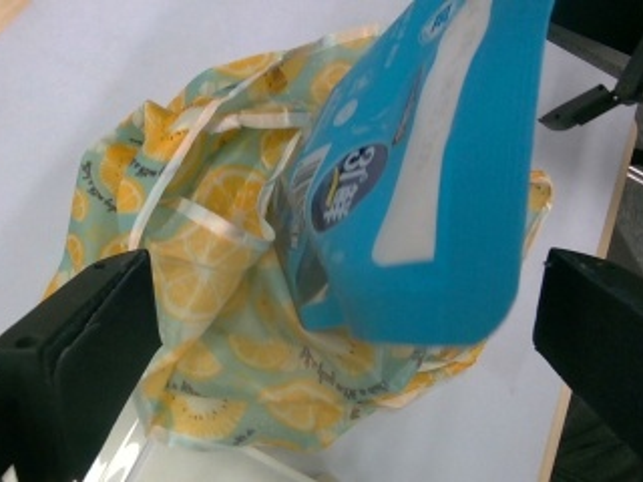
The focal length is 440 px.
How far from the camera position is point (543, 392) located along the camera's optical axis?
1.107 ft

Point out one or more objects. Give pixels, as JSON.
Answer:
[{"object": "pouch", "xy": [418, 191]}]

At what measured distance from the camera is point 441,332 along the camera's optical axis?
0.09 meters

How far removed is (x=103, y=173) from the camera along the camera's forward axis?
279mm

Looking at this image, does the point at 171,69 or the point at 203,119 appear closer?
the point at 203,119

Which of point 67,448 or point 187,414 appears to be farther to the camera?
point 187,414

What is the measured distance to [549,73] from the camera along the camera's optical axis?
43.0cm

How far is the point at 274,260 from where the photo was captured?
204mm

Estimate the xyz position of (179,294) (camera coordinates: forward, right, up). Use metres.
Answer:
(0.180, -0.060, -0.022)

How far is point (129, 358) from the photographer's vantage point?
0.08 meters

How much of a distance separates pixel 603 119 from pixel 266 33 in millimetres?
329

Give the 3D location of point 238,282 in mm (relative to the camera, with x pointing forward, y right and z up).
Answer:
(192, -37, -18)

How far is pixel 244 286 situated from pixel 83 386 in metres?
0.15

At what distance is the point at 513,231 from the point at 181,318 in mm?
142

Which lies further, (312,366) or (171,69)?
(171,69)

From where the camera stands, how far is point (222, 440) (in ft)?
0.71

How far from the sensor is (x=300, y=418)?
217mm

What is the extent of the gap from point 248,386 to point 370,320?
129 millimetres
